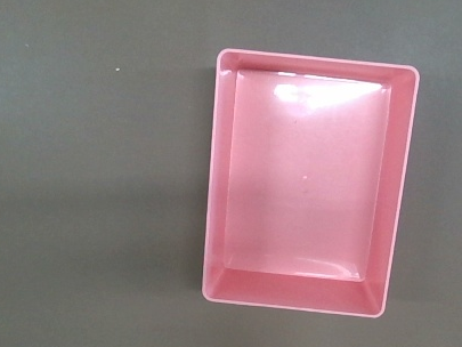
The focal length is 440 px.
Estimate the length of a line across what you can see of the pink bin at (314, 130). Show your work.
Real size ≈ 32.3 cm
Edge pixels: (294, 309), (319, 58)
Apparent size = √((319 − 294)² + (309 − 58)²) = 252 px
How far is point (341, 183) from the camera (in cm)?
64.3
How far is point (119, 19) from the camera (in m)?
0.61
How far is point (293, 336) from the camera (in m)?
0.69
